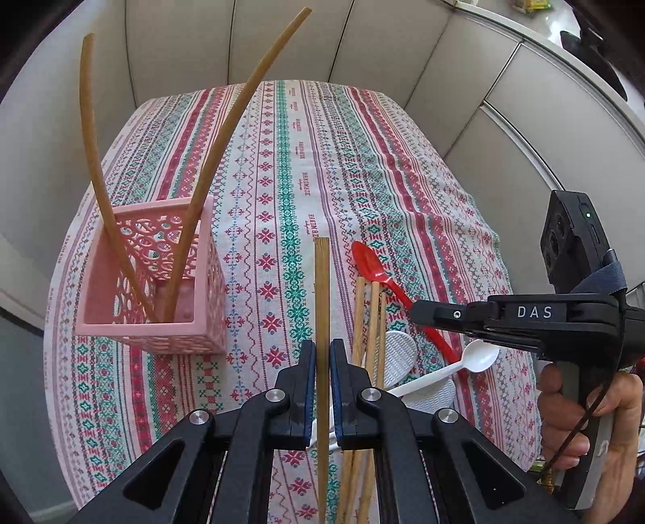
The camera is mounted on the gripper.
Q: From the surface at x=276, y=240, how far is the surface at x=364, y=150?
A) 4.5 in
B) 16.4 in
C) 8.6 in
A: C) 8.6 in
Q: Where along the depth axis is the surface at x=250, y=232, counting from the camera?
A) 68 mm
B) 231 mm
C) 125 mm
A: B) 231 mm
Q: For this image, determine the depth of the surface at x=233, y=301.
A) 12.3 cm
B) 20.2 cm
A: B) 20.2 cm
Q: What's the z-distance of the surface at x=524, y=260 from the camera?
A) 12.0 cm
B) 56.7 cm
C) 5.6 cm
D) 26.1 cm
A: B) 56.7 cm
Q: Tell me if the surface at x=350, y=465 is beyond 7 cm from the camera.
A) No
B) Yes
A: B) Yes
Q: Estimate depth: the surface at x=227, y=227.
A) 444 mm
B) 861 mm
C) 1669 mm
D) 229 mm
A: D) 229 mm
